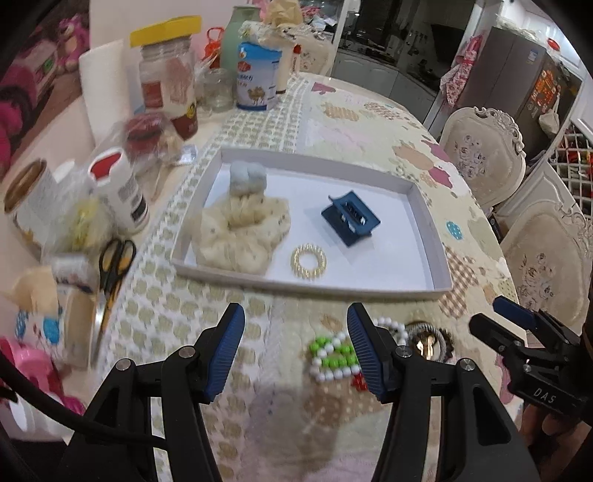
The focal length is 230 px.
The spot at pixel (x=466, y=194) closer than the spot at pixel (x=419, y=272)?
Answer:
No
The spot at pixel (x=189, y=284) closer than the spot at pixel (x=205, y=94)?
Answer:
Yes
The spot at pixel (x=172, y=230) closer than the spot at pixel (x=184, y=322)?
Answer:
No
What depth does the camera see the spot at pixel (x=316, y=199) at? Roughly is fine.
Answer:
~327 mm
Can you estimate how far the spot at pixel (x=205, y=94) is from the spot at pixel (x=189, y=284)? Roughly is fine.
Answer:
~462 mm
